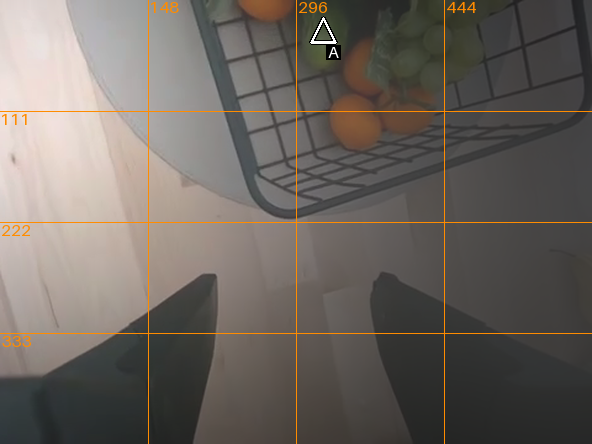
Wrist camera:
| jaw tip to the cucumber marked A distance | 239 mm |
